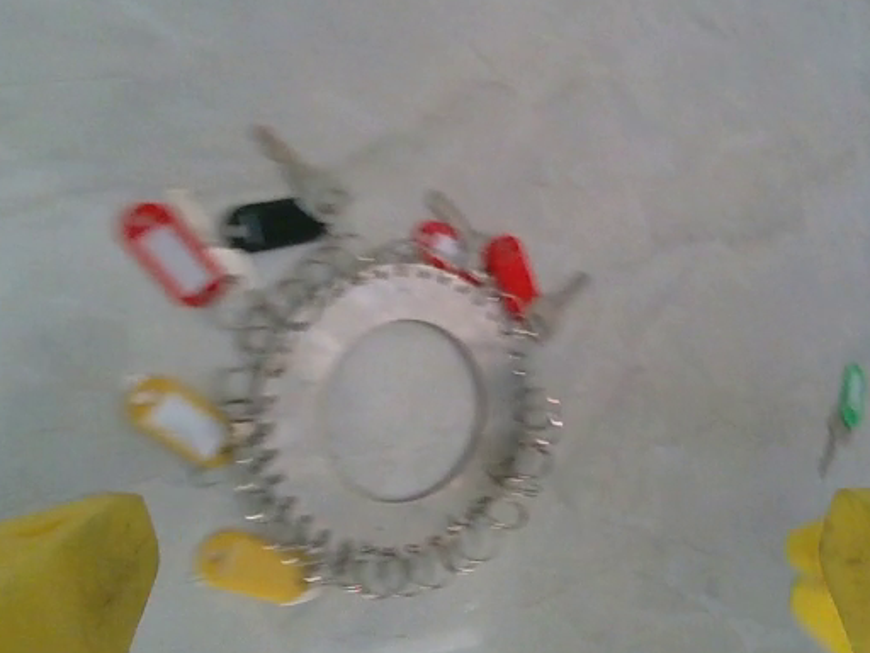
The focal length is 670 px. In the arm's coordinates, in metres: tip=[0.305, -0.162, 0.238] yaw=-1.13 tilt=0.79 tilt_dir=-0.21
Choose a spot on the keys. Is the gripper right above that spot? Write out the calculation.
Keys: at (508, 271)
Where the gripper would land: (207, 424)
Error right in the picture ≈ 0.145 m
Error up in the picture ≈ 0.074 m
Picture right, in the arm's axes = (cos(yaw), sin(yaw)) = (cos(-1.13), sin(-1.13)) = (0.427, -0.904)
Picture up, in the arm's axes = (-sin(yaw), cos(yaw)) = (0.904, 0.427)
Move = error right * picture right + error up * picture up = 0.145 * (0.427, -0.904) + 0.074 * (0.904, 0.427) = (0.129, -0.099) m
New position = tip + move = (0.305, -0.162) + (0.129, -0.099) = (0.434, -0.261) m
Length of the move = sqrt(0.129^2 + (-0.099)^2) = 0.163 m
Lined up (within 0.02 m)? 0.163 >= 0.02, so no
